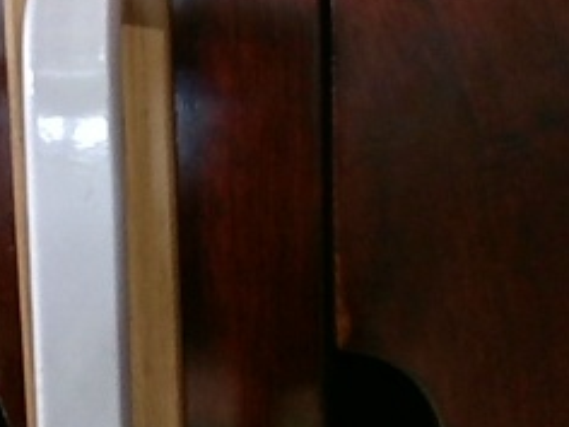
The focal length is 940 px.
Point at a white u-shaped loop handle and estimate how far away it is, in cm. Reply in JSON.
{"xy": [71, 51], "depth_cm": 13.7}
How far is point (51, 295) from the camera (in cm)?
14.0
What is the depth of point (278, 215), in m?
0.17
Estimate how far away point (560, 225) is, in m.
0.17
